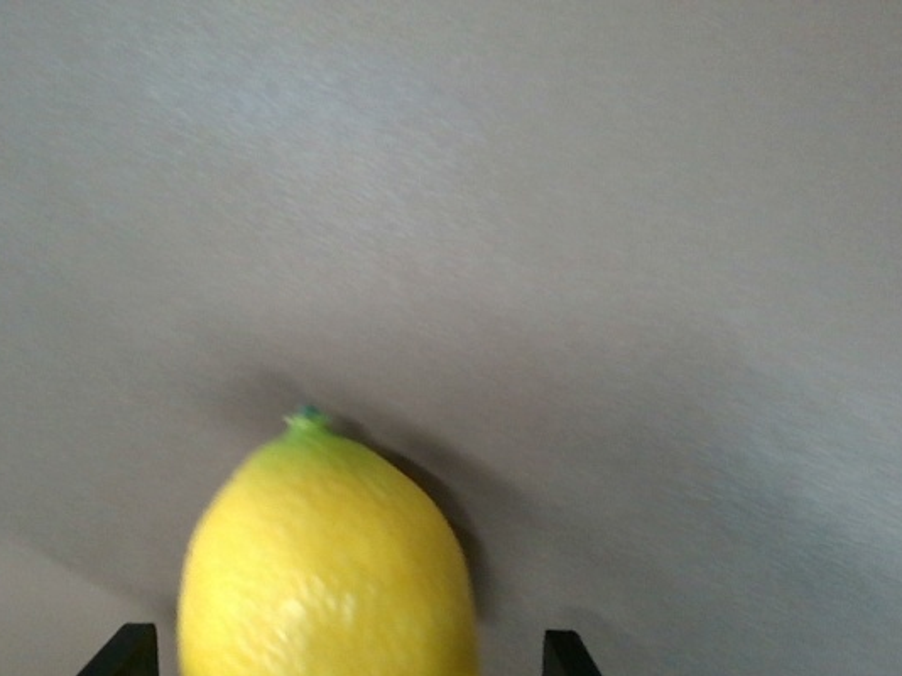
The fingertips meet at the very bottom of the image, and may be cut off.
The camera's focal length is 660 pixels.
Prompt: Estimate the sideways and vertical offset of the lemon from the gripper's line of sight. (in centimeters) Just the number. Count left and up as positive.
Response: [0.1, 2.7]

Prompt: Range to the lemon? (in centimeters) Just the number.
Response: 11.8

